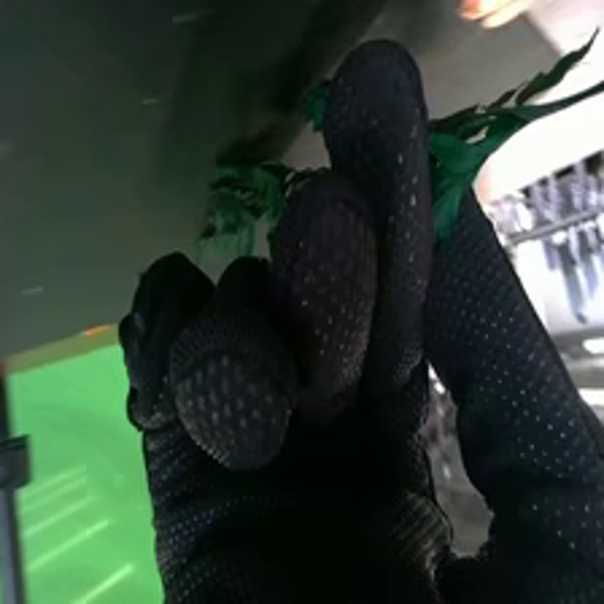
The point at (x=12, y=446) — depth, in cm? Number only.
32.7
